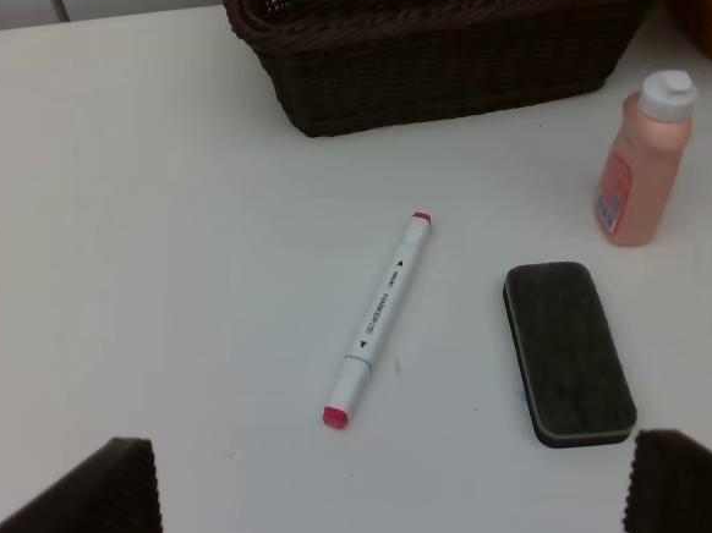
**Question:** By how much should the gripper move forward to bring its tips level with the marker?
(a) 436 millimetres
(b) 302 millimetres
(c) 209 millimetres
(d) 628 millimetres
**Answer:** (b) 302 millimetres

